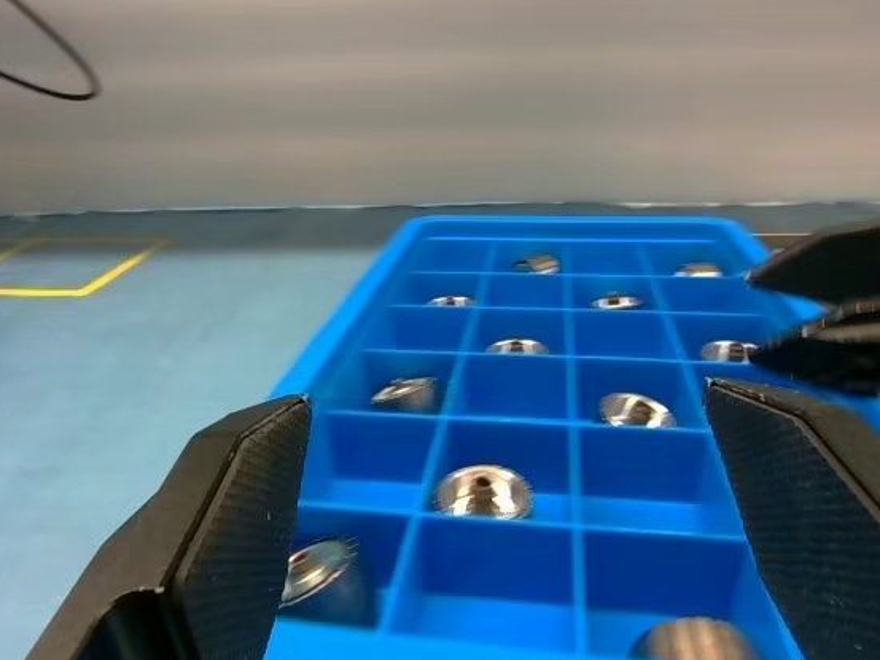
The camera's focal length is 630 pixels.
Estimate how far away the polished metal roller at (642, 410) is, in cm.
27.3
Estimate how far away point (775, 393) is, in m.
0.088
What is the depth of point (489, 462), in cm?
25.8
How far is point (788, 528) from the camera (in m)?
0.081
